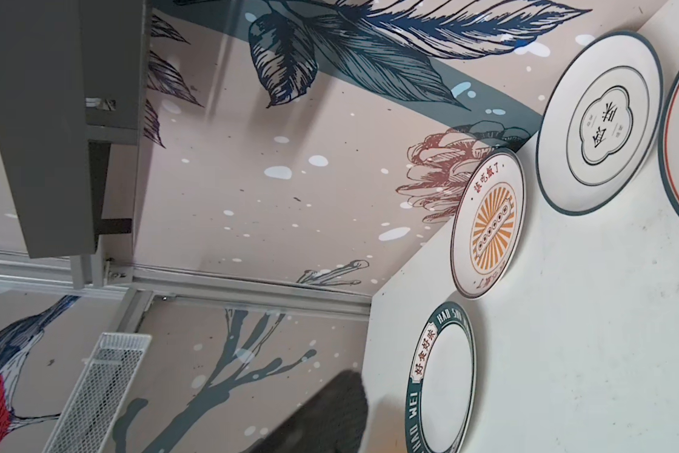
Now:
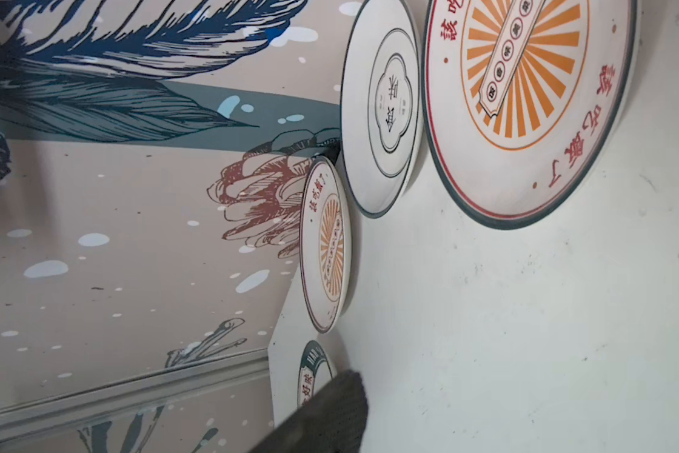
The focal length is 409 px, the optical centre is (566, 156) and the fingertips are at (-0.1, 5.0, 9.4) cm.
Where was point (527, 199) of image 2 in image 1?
out of view
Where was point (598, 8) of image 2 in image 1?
out of view
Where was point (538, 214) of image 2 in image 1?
out of view
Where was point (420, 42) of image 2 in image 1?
[668, 85]
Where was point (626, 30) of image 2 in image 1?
out of view
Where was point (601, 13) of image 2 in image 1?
out of view
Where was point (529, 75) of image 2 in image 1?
out of view
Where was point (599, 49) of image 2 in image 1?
out of view
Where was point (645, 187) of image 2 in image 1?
out of view
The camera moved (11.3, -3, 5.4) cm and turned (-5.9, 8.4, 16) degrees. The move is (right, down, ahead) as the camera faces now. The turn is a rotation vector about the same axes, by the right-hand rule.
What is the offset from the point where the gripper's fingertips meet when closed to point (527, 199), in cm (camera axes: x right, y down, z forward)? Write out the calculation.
Match in image 1: out of view, so can't triangulate
Depth by eye ≈ 20.6 cm
Right of the camera ≈ -2.0 cm
Down from the camera ≈ 2.0 cm
From the fingertips = (right, down, depth) - fingertips = (-2.0, 2.0, 20.6) - (-0.1, 5.0, 9.4) = (-1.9, -3.0, 11.2) cm
Would closing now pinch that exact spot? no
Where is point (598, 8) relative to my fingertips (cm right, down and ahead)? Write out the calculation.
Match in image 1: out of view, so can't triangulate
Depth by eye ≈ 18.2 cm
Right of the camera ≈ 1.4 cm
Down from the camera ≈ -6.2 cm
From the fingertips = (right, down, depth) - fingertips = (1.4, -6.2, 18.2) - (-0.1, 5.0, 9.4) = (1.5, -11.2, 8.8) cm
Would closing now pinch that exact spot? no
